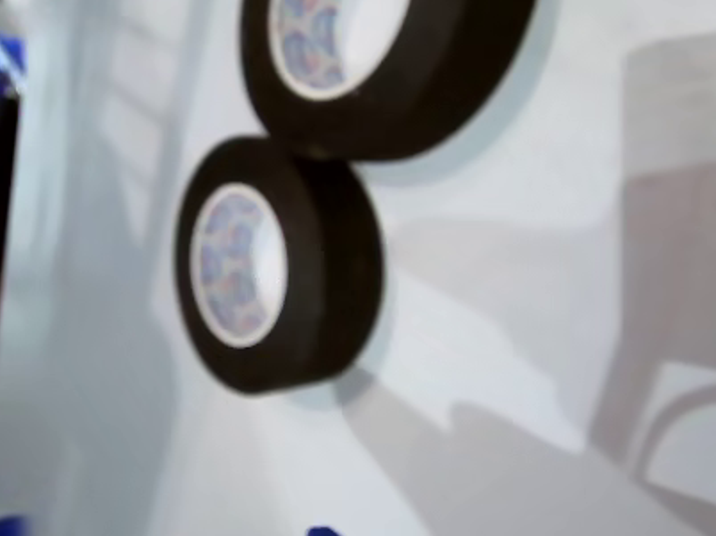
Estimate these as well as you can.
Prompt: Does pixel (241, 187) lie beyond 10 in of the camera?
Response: no

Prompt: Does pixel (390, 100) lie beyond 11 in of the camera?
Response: no

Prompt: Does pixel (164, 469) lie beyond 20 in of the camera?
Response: no

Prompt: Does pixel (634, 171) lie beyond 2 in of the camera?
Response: yes

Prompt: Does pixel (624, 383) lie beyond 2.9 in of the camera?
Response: yes

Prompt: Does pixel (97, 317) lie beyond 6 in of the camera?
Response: yes

